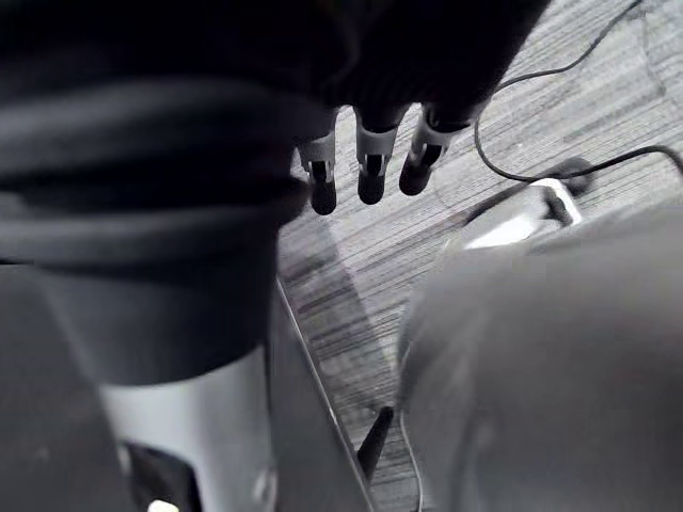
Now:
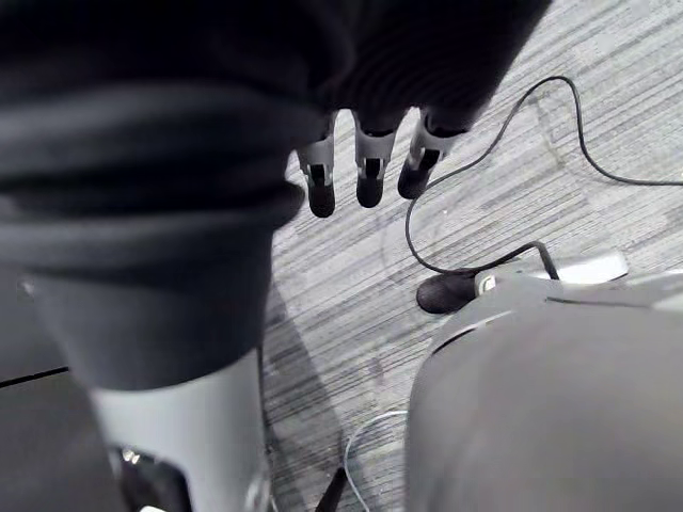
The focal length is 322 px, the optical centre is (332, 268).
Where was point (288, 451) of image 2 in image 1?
[335, 388]
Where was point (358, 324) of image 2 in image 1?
[412, 266]
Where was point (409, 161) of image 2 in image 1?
on the gripper
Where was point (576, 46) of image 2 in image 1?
out of view
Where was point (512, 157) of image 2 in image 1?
[604, 82]
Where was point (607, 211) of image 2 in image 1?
out of view
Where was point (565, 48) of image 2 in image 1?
out of view
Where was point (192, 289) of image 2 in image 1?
on the gripper
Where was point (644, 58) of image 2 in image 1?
out of view
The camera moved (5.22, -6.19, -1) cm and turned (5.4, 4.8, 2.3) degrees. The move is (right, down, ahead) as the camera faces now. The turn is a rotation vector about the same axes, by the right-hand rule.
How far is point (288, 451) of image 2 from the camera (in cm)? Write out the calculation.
Match in image 1: (335, 388)
Lens distortion: small
With the camera's turn undone = (335, 388) rotated by (-5.4, -4.8, -2.3) degrees = (313, 425)
Shift in y = 425 - 451 = -26 px
Pixels from centre = 425 - 268 = 157 px
Depth = (focal length * move down - pixels from centre * move ahead) / shift = (322 * (-6.19) - 157 * (-1)) / (-26) = (-1993.18 - (-157)) / (-26) = -1836.18 / (-26) = 70.6 cm
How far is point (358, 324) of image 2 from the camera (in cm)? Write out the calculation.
Match in image 1: (412, 266)
Lens distortion: small
With the camera's turn undone = (412, 266) rotated by (-5.4, -4.8, -2.3) degrees = (385, 294)
Shift in y = 294 - 324 = -30 px
Pixels from centre = 294 - 268 = 26 px
Depth = (focal length * move down - pixels from centre * move ahead) / shift = (322 * (-6.19) - 26 * (-1)) / (-30) = (-1993.18 - (-26)) / (-30) = -1967.18 / (-30) = 65.6 cm
